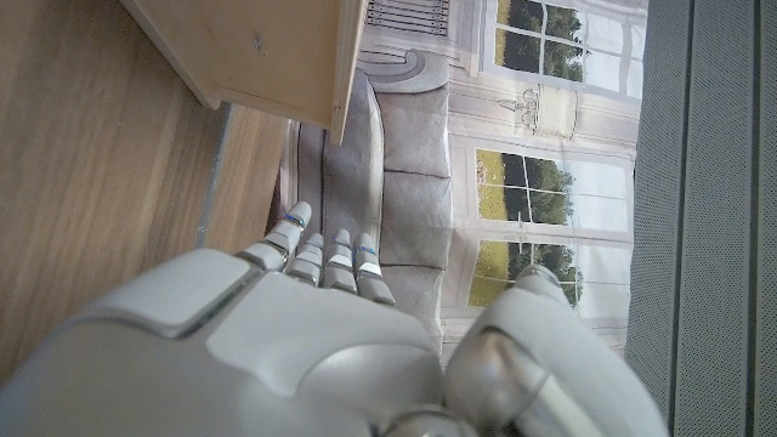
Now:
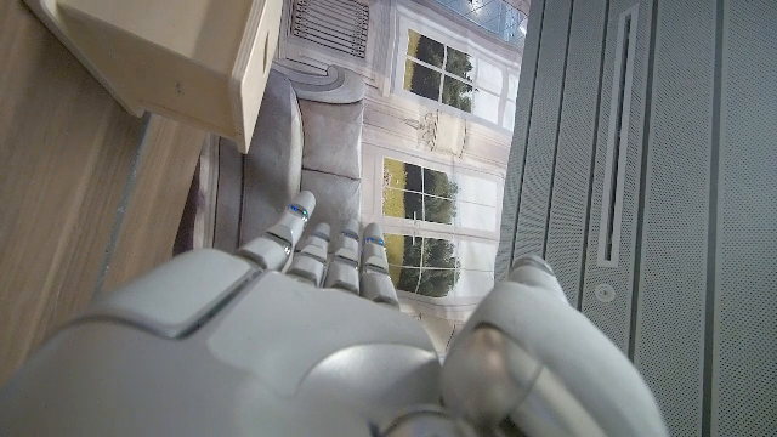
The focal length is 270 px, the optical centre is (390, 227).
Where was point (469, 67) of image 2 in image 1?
[576, 25]
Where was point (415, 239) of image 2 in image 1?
[523, 246]
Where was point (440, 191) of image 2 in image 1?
[548, 184]
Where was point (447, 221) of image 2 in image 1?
[562, 221]
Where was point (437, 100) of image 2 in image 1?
[538, 72]
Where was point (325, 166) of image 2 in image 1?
[410, 166]
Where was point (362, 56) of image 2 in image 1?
[444, 33]
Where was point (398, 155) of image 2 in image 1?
[493, 145]
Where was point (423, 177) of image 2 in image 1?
[525, 169]
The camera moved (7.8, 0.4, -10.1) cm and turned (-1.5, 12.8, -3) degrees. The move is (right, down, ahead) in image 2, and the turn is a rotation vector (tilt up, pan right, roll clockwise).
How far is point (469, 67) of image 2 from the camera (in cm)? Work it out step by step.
Same point in image 1: (576, 25)
Lens distortion: small, but non-square pixels can throw off triangulation
Estimated depth ≈ 83.1 cm
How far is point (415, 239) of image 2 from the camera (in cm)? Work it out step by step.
Same point in image 1: (523, 246)
Lens distortion: small
Corrected for the turn = (523, 246) rotated by (1.5, -12.8, 3) degrees = (453, 243)
Shift in x = 453 − 415 = 38 px
Pixels from centre = 453 − 390 = 63 px
Depth = (focal length × move right − pixels from centre × move ahead) / shift = (270 × 7.8 − 63 × (-10.1)) / 38 = (2106 − (-636.3)) / 38 = 2742.3 / 38 = 72.2 cm
